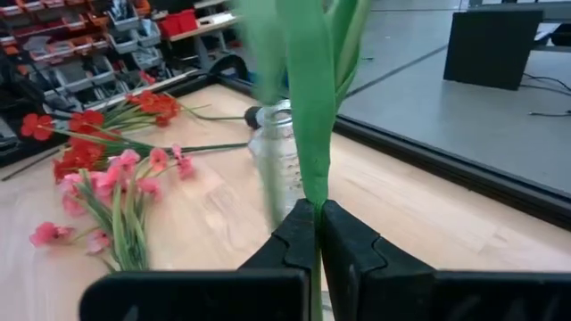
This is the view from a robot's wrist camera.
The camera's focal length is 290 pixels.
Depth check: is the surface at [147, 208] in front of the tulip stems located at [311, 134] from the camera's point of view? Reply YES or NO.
NO

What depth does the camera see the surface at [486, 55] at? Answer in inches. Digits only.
76.5

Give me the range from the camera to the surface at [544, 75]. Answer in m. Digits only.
2.028

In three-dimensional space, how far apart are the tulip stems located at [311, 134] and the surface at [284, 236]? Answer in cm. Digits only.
4.1

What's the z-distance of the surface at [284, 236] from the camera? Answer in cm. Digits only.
7.3

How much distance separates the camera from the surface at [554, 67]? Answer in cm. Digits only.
210.0

